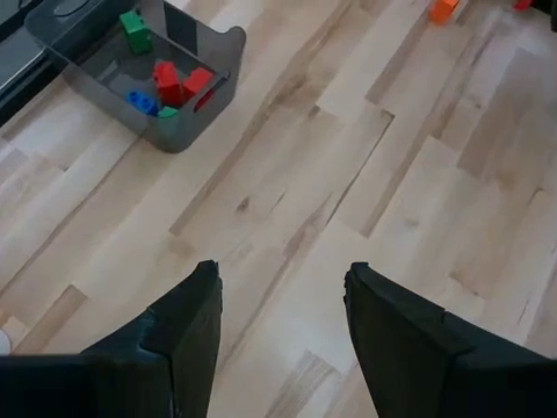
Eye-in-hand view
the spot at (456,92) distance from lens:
48cm
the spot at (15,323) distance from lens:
33cm
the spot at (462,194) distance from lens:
43cm
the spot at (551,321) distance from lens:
39cm
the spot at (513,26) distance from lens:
54cm
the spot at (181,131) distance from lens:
38cm
